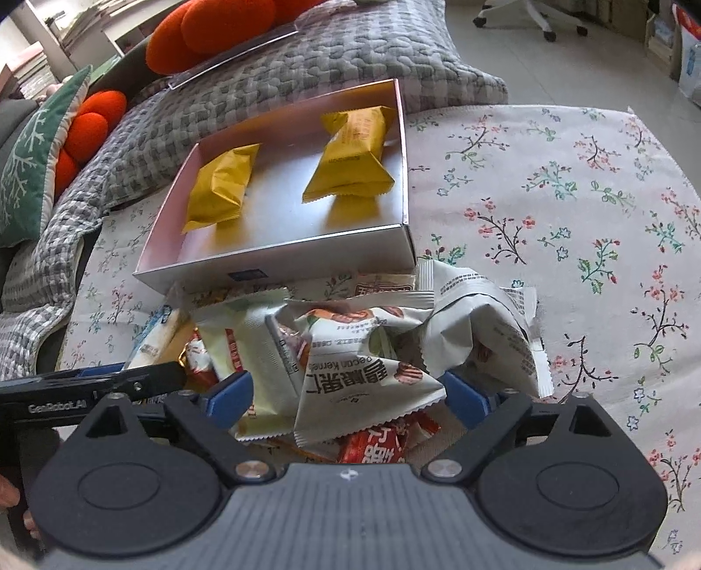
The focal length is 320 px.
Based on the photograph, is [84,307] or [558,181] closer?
[558,181]

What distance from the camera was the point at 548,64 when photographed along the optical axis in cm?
81.3

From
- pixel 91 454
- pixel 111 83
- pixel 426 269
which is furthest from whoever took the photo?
pixel 111 83

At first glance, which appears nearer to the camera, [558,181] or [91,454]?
[91,454]

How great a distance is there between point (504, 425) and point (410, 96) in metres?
0.330

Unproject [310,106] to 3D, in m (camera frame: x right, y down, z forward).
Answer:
(-0.038, -0.204, 0.303)

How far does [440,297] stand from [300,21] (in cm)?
47.8

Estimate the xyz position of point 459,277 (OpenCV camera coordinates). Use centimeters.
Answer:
(5.9, -1.1, 16.4)

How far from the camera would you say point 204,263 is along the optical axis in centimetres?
23.3

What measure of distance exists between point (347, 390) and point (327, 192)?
0.163 meters

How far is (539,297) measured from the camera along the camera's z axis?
0.185 meters

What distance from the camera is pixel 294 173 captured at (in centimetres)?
31.3

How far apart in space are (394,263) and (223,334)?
0.120 meters

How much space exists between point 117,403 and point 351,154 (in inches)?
8.69

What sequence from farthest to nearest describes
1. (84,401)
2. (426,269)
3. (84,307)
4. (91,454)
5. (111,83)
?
(111,83) → (84,307) → (426,269) → (84,401) → (91,454)

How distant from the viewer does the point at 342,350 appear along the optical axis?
0.459 feet

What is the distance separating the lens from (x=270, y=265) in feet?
0.750

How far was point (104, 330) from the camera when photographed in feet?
1.028

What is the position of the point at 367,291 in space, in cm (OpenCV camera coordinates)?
(1.3, -0.4, 20.0)

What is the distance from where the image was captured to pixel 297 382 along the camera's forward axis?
16.9 centimetres

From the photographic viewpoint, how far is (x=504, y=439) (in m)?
0.065

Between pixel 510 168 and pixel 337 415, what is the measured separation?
0.237 metres

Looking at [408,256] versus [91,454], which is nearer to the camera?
[91,454]
